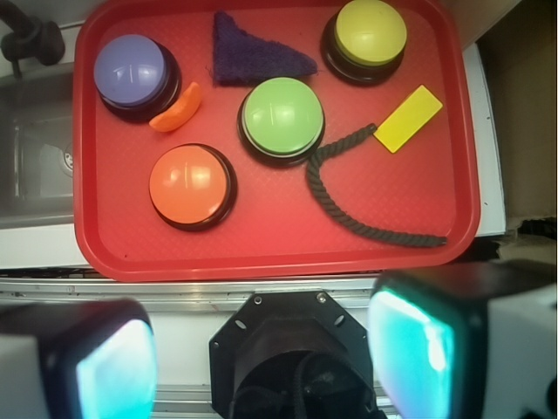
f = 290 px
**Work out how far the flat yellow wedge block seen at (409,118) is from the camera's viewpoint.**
11.1 inches

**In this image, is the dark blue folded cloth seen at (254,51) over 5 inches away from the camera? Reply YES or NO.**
YES

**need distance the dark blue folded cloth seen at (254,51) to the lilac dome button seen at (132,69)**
4.6 inches

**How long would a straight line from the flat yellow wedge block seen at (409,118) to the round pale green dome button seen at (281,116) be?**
5.2 inches

